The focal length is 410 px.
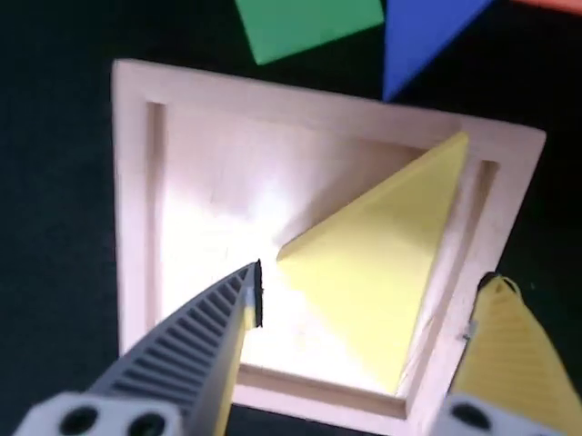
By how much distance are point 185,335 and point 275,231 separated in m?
0.054

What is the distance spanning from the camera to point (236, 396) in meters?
0.166

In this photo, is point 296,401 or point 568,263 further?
point 296,401

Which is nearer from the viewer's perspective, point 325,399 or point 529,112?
point 529,112

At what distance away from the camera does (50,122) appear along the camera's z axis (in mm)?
135

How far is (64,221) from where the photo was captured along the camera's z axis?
15.0cm

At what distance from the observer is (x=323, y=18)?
107 mm

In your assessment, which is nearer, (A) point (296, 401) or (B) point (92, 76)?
(B) point (92, 76)

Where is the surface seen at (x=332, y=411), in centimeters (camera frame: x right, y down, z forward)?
(2.0, 7.8, 16.3)

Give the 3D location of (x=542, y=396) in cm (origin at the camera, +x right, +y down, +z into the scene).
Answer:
(4.9, 3.4, 7.7)

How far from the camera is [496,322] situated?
9.9cm

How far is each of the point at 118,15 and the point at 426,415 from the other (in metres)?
0.173

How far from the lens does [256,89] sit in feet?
0.384

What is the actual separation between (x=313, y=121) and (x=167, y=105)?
1.75 inches

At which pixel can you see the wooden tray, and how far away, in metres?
(132, 201), 0.134 metres

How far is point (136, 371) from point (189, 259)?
0.066m

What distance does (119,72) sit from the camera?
12.0 cm

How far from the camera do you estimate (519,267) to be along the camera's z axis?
0.447 ft
